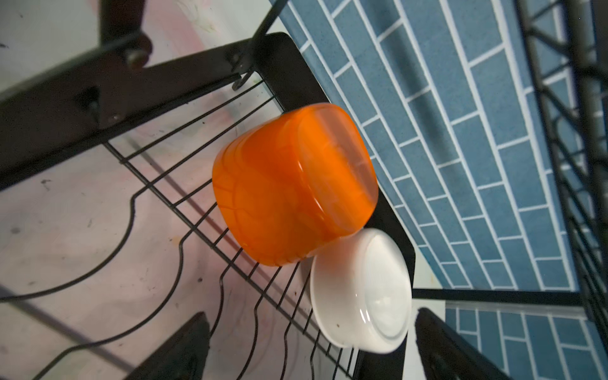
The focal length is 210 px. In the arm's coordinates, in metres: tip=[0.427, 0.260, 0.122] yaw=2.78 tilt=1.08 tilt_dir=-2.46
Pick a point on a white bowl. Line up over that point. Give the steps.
White bowl: at (362, 292)
Spot straight below the gripper: (220, 308)
Gap right in the image ≈ 0.087 m
Gap up in the image ≈ 0.010 m
Image right, in the arm's axes = (cos(yaw), sin(yaw)) = (cos(2.78), sin(2.78)) = (-0.935, 0.354)
Image up, in the arm's axes = (-sin(yaw), cos(yaw)) = (-0.354, -0.935)
Move = gap right · image right + gap up · image up = 0.087 · (-0.935, 0.354) + 0.010 · (-0.354, -0.935) = (-0.085, 0.021) m
Goal = tip + move = (0.427, 0.260) + (-0.085, 0.021) = (0.342, 0.281) m
Length of the move = √((-0.085)² + 0.021²) = 0.088 m
Already lined up (within 0.02 m)? 0.088 ≥ 0.02, so no
